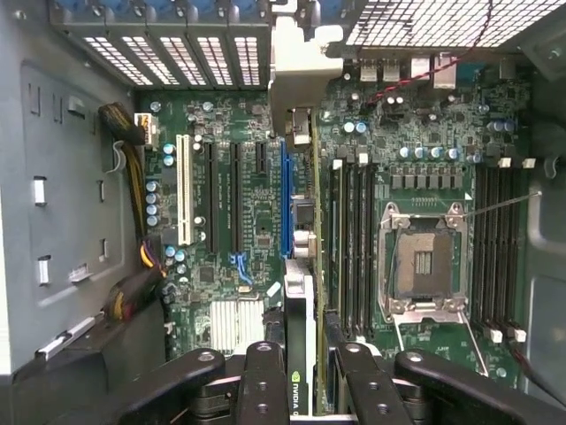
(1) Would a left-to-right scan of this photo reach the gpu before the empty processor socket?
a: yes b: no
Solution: a
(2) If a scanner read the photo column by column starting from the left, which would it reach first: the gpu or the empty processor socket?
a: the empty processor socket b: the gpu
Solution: b
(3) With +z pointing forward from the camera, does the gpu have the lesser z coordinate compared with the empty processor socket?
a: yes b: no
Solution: a
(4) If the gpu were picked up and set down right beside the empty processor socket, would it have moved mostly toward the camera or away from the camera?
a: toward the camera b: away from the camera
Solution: b
